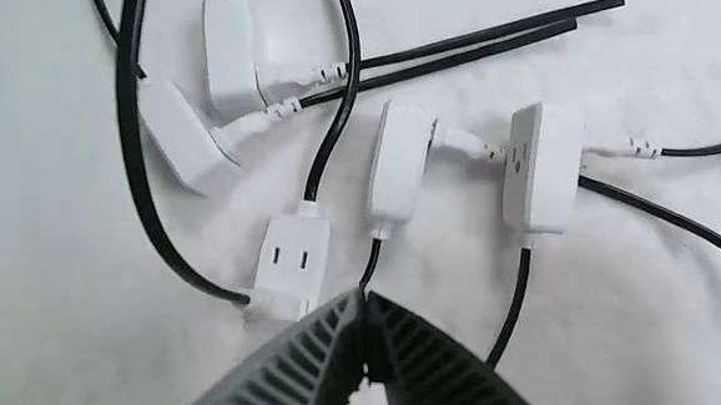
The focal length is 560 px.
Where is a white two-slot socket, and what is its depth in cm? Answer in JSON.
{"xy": [290, 264], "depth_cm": 22.9}
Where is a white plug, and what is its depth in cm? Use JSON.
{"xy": [399, 158], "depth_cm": 22.5}
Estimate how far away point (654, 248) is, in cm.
23.9
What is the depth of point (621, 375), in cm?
23.0
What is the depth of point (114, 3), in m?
0.28
